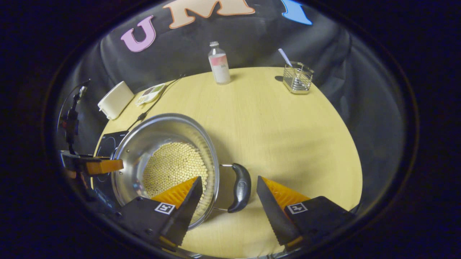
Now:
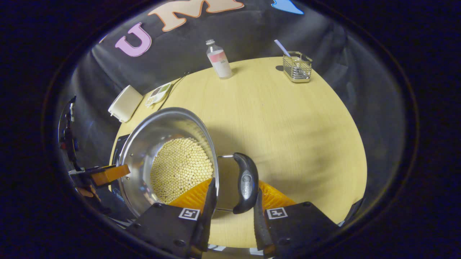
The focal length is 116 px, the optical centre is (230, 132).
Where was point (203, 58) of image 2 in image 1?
[202, 61]
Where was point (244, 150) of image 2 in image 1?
[239, 158]
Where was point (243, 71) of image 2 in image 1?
[242, 78]
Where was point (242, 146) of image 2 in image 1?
[237, 154]
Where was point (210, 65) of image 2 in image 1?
[209, 69]
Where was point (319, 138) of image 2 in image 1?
[316, 150]
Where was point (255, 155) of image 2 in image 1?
[248, 163]
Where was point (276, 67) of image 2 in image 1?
[275, 77]
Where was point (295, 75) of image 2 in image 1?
[295, 86]
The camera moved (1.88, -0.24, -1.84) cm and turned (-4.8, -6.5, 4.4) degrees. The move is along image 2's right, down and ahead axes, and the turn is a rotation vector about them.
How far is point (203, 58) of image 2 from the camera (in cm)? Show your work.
In image 1: (202, 61)
Lens distortion: too large to triangulate
Depth ≈ 48.5 cm
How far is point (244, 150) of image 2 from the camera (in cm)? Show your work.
In image 1: (239, 158)
Lens distortion: too large to triangulate
Depth ≈ 25.2 cm
